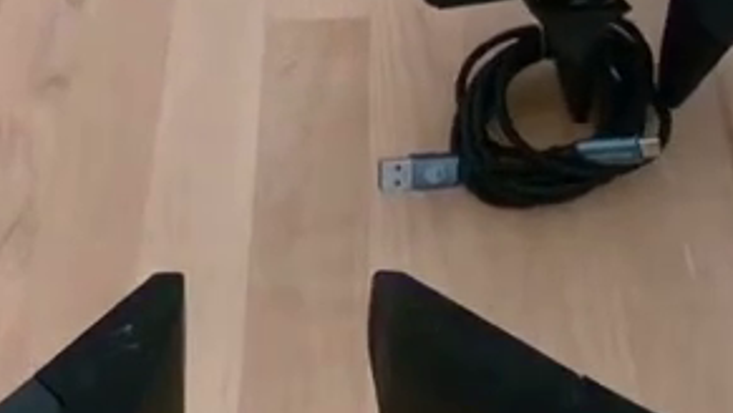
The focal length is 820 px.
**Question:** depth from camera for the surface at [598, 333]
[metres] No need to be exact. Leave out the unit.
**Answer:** 0.32

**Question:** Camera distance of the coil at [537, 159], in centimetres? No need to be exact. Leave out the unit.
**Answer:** 33

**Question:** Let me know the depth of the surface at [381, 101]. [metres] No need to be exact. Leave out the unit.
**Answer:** 0.37

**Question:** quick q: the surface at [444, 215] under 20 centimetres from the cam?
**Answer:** no

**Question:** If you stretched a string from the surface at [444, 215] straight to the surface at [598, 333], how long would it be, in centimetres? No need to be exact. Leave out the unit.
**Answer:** 7

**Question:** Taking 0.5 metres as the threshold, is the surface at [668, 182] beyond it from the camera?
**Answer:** no

